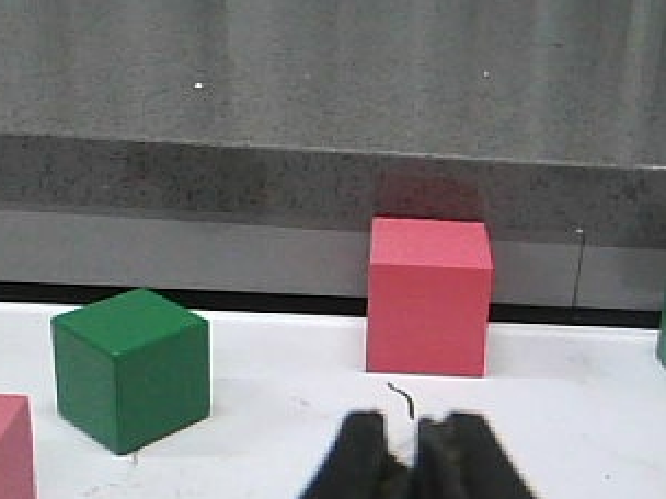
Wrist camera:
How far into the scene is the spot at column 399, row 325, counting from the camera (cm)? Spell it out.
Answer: Fifty-two centimetres
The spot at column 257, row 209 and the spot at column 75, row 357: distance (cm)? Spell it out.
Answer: Fifteen centimetres
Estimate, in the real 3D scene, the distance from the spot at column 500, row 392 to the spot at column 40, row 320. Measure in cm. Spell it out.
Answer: Twenty-four centimetres
